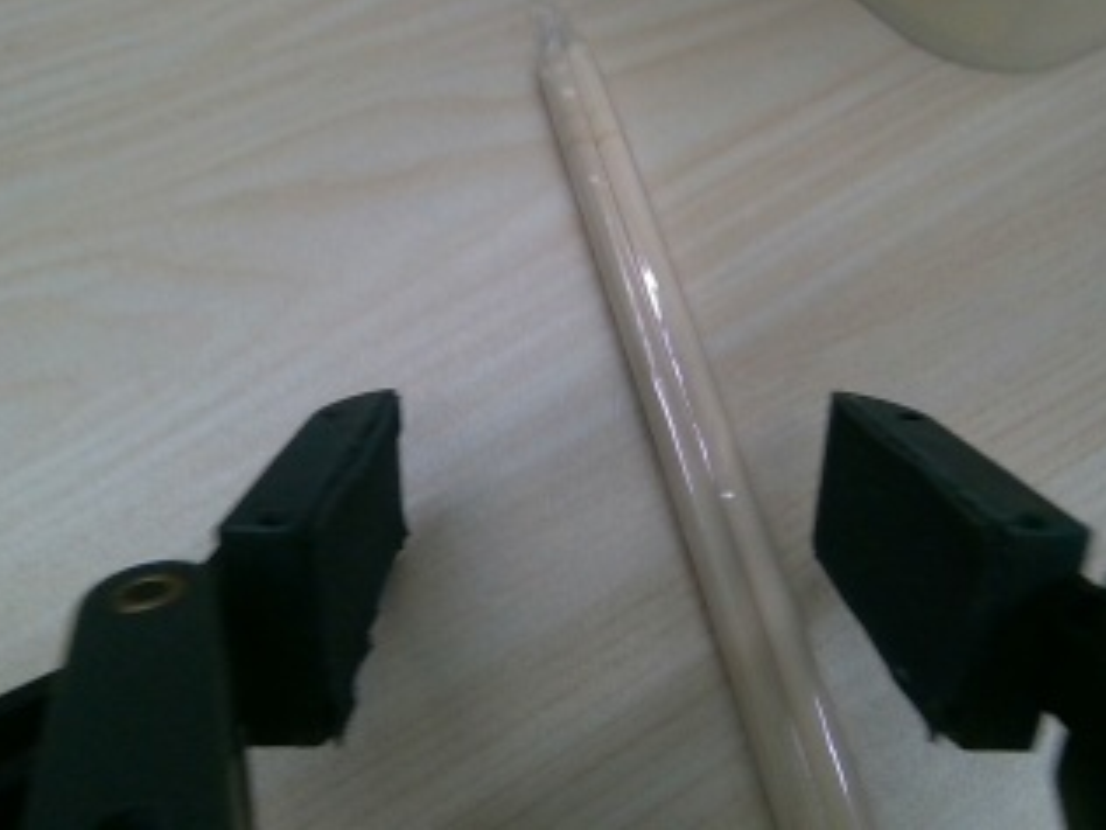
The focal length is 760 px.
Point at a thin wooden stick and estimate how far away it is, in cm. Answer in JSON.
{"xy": [810, 789], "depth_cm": 9.4}
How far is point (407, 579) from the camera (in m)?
0.108
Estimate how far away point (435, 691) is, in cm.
10.2
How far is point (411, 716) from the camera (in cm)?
10.1
